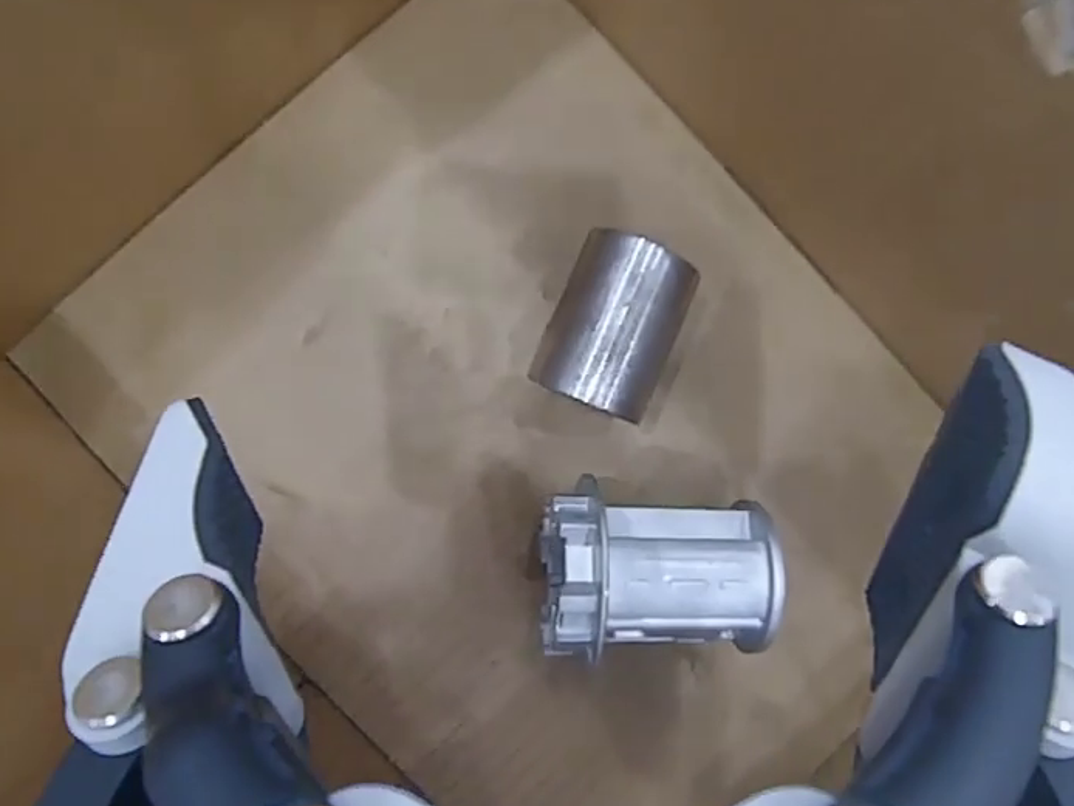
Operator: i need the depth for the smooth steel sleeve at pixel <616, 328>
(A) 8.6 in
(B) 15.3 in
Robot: A
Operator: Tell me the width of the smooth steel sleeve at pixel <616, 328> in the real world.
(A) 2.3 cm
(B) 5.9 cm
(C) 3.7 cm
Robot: C
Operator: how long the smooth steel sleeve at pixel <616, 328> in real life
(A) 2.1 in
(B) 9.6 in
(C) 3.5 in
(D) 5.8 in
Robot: A
